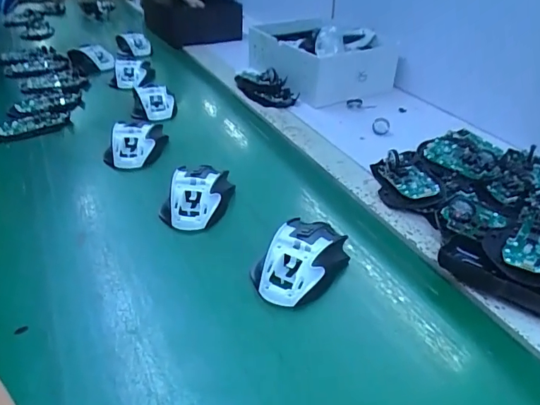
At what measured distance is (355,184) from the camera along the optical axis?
577mm

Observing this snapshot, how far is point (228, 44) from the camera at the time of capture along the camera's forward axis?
3.694ft

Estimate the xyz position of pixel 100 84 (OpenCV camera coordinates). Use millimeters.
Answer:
(-314, -219, 825)

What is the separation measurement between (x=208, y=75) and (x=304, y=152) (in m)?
0.33

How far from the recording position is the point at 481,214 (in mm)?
474

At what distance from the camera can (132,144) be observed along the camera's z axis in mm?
601

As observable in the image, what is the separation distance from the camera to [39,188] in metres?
0.57

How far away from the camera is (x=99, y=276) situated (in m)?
0.43

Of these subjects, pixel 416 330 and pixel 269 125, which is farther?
pixel 269 125

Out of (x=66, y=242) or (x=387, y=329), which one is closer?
(x=387, y=329)

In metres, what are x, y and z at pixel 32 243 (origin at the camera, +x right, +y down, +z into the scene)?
(-0.256, 0.044, 0.479)

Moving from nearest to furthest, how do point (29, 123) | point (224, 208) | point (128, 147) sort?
point (224, 208) < point (128, 147) < point (29, 123)

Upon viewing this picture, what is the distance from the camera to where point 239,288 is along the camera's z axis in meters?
0.42

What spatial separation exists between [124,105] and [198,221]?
0.36m

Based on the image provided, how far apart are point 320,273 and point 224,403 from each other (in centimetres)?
14.2

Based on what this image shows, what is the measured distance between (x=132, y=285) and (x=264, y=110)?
17.16 inches

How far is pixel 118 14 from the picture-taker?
1393 millimetres

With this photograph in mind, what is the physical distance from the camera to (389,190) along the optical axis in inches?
21.99

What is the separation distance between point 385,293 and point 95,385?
0.26 m

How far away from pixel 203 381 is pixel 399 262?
23.5 centimetres

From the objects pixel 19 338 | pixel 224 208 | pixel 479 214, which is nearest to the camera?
pixel 19 338

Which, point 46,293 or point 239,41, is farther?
point 239,41

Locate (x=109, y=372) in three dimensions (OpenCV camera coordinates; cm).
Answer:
(-12.5, 13.3, 34.7)
